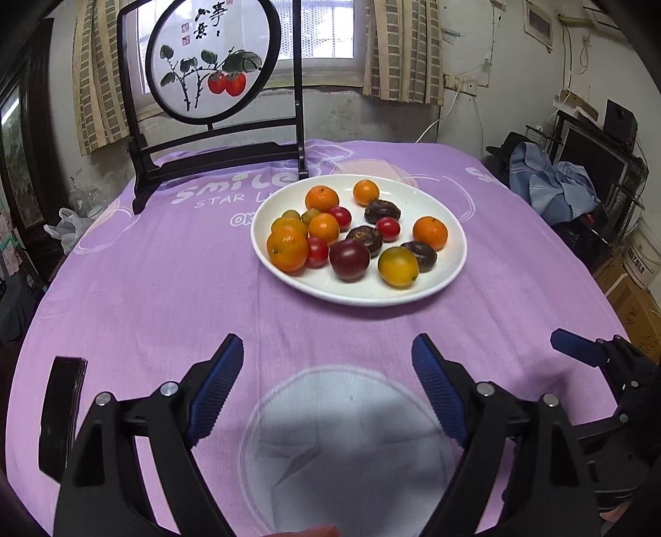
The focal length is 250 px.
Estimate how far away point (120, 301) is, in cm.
23.5
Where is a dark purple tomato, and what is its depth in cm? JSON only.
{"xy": [349, 260], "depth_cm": 23.9}
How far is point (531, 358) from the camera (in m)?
0.18
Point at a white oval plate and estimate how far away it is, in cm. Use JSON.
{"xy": [442, 284], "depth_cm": 21.6}
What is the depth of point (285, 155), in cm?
45.1
